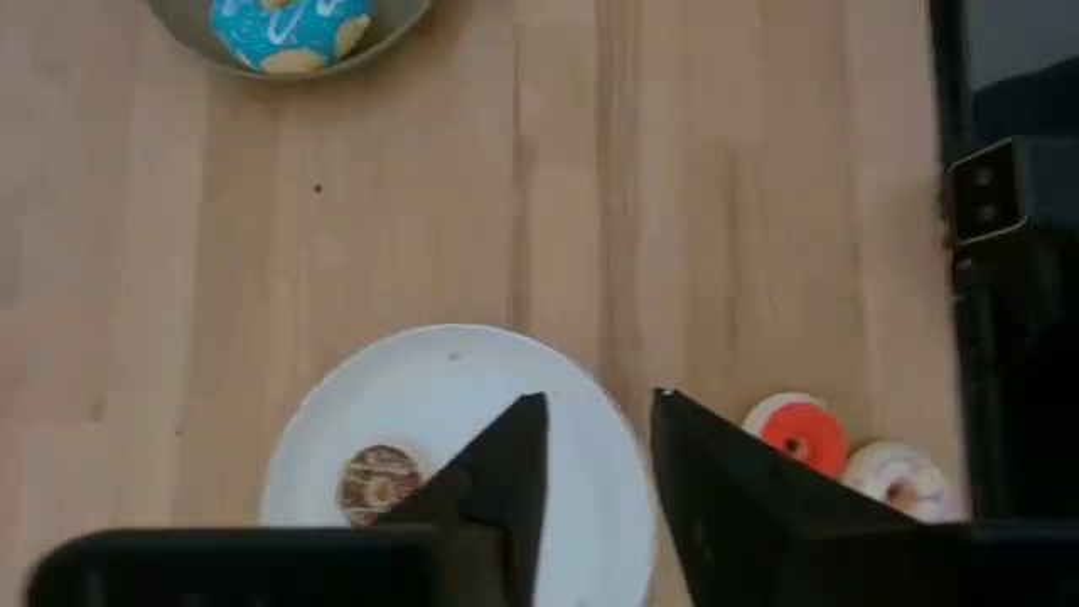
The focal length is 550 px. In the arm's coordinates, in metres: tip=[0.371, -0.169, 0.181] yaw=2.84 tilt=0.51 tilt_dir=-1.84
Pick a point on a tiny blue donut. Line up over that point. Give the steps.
Tiny blue donut: at (287, 36)
Spot straight below the gripper: (571, 399)
Error right in the picture ≈ -0.163 m
Error up in the picture ≈ 0.208 m
Picture right, in the arm's axes = (cos(yaw), sin(yaw)) = (cos(2.84), sin(2.84)) = (-0.955, 0.297)
Picture up, in the arm's axes = (-sin(yaw), cos(yaw)) = (-0.297, -0.955)
Move = error right × picture right + error up × picture up = -0.163 × (-0.955, 0.297) + 0.208 × (-0.297, -0.955) = (0.094, -0.247) m
Goal = tip + move = (0.371, -0.169) + (0.094, -0.247) = (0.465, -0.416) m
Distance to move = √(0.094² + (-0.247)²) = 0.264 m
Lined up already (within 0.02 m)? 0.264 ≥ 0.02, so no
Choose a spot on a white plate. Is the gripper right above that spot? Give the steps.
White plate: at (417, 393)
Spot straight below the gripper: (571, 399)
Error right in the picture ≈ -0.085 m
Error up in the picture ≈ 0.003 m
Picture right, in the arm's axes = (cos(yaw), sin(yaw)) = (cos(2.84), sin(2.84)) = (-0.955, 0.297)
Picture up, in the arm's axes = (-sin(yaw), cos(yaw)) = (-0.297, -0.955)
Move = error right × picture right + error up × picture up = -0.085 × (-0.955, 0.297) + 0.003 × (-0.297, -0.955) = (0.080, -0.028) m
Goal = tip + move = (0.371, -0.169) + (0.080, -0.028) = (0.451, -0.197) m
Distance to move = √(0.080² + (-0.028)²) = 0.085 m
Lined up (within 0.02 m)? 0.085 ≥ 0.02, so no
